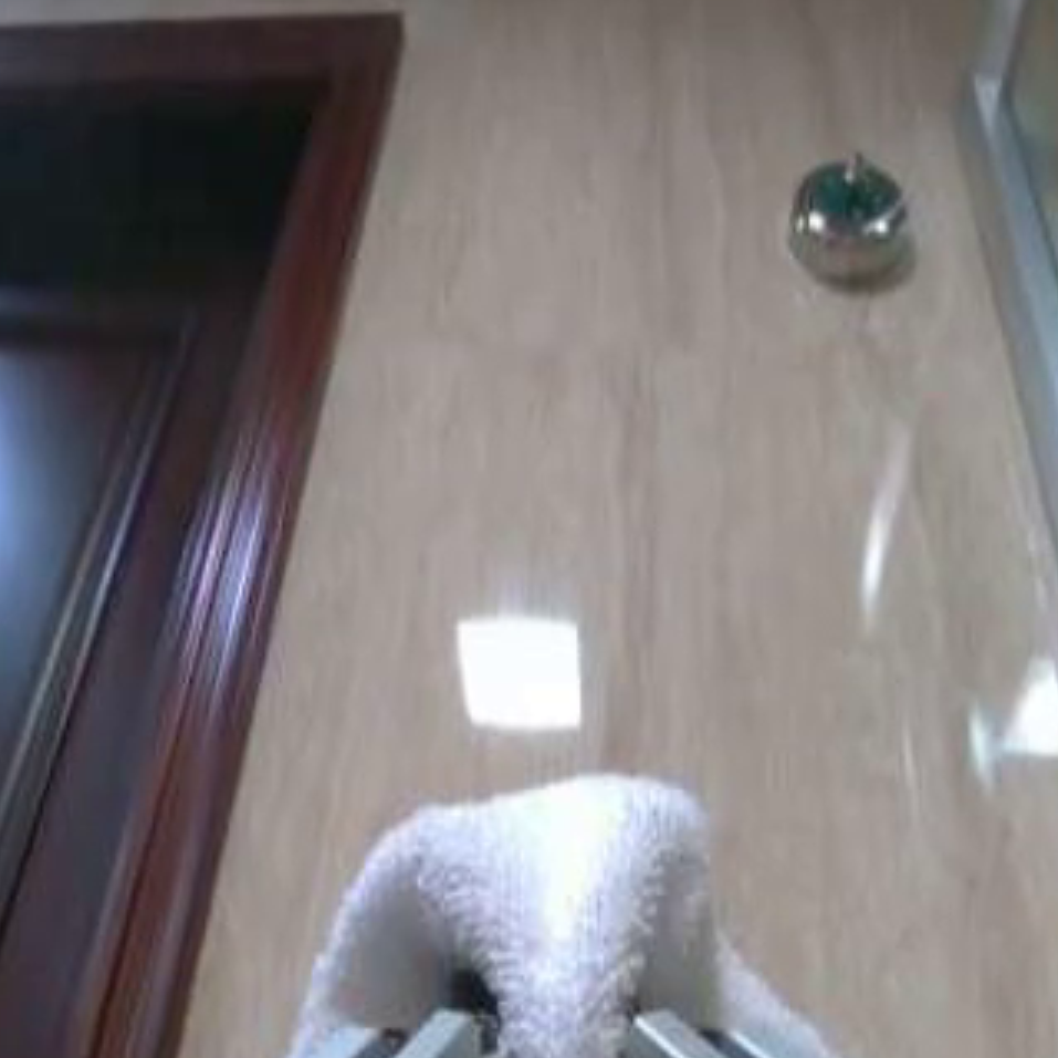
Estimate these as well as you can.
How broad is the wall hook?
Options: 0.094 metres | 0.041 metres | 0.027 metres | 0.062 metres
0.094 metres

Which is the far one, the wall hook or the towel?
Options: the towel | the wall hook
the wall hook

